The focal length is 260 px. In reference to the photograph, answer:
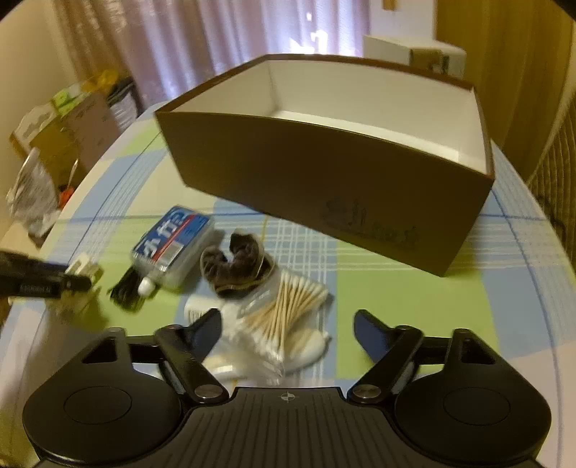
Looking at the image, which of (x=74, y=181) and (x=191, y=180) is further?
(x=74, y=181)

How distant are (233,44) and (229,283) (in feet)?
4.75

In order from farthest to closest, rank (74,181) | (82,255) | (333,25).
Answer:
1. (333,25)
2. (74,181)
3. (82,255)

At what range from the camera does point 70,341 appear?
0.21 m

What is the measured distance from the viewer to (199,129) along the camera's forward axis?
23.3 centimetres

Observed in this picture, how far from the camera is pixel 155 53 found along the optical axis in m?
1.07

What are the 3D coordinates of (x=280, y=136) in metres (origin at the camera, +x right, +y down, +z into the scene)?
(-0.003, -0.086, 0.192)

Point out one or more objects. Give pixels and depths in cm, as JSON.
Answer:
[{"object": "holder", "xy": [84, 268], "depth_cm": 23.6}]

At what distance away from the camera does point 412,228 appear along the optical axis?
0.620 feet

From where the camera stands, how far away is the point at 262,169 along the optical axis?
233 millimetres

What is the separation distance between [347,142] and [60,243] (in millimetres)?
439

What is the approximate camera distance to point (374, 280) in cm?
22.1

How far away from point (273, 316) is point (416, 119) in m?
0.35

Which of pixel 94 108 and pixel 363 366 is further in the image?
pixel 94 108

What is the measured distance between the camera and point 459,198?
14.8 centimetres

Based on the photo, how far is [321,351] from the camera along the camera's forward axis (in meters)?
0.19

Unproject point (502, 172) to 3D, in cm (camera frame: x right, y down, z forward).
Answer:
(33.6, -11.7, 29.4)

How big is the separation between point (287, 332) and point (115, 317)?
18.3 centimetres
